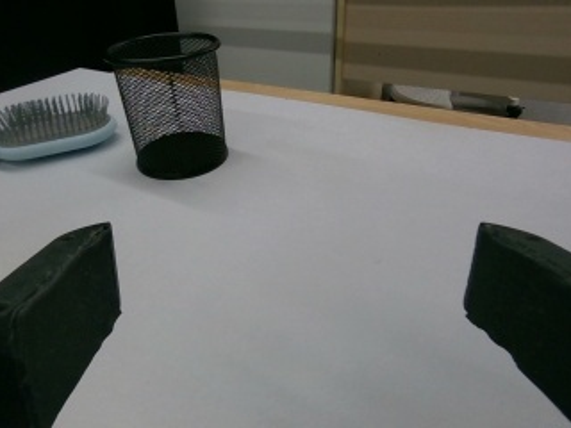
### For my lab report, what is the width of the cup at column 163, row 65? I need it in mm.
approximately 73 millimetres

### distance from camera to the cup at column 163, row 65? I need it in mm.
approximately 270 millimetres

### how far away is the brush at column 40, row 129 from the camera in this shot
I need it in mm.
approximately 374 millimetres

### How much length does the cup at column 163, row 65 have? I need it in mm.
approximately 127 millimetres

